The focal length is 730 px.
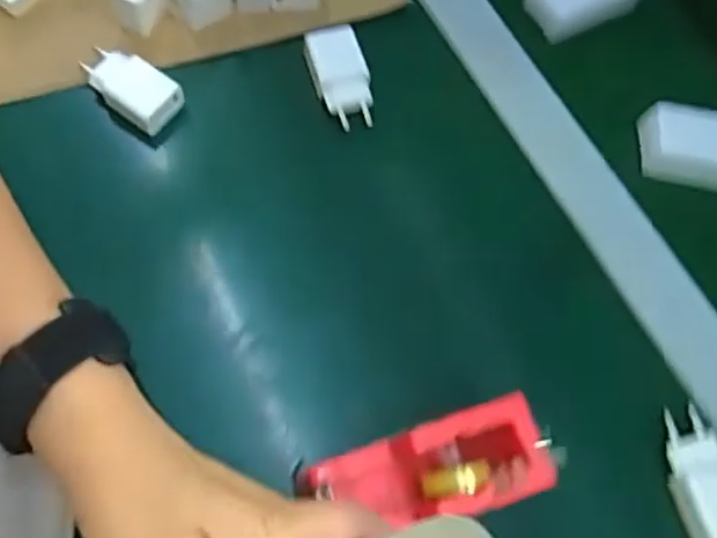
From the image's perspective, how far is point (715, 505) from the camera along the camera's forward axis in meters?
0.485

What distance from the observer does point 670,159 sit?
57.2 cm

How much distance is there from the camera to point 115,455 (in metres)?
0.265

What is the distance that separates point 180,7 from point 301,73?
116mm

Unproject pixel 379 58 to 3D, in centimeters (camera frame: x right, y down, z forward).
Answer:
(1.5, -16.5, 55.0)

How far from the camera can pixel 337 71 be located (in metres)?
0.537

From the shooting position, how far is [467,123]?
0.546 m

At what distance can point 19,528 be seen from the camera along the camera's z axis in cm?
33.5

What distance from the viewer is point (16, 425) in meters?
0.280

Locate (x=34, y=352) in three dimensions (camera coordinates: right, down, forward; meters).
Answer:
(-0.122, 0.030, 0.272)

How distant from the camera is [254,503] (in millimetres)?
275

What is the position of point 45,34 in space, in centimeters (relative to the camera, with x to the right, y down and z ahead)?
(-24.9, -18.6, 54.0)

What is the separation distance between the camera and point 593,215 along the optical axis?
0.590 m
